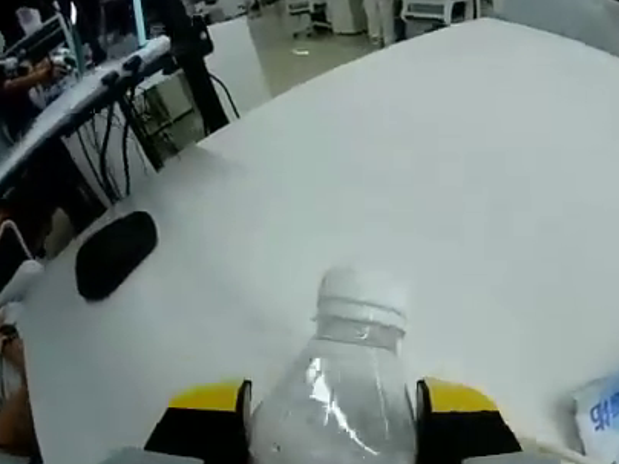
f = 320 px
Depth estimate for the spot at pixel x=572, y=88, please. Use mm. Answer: 327 mm
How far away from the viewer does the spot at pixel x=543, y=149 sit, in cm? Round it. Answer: 25 cm
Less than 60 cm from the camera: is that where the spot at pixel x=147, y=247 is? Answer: yes
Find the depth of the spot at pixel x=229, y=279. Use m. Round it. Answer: 0.23 m
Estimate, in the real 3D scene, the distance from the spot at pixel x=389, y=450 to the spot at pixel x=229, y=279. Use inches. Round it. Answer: 7 in
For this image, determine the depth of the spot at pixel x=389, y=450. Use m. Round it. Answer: 0.07 m
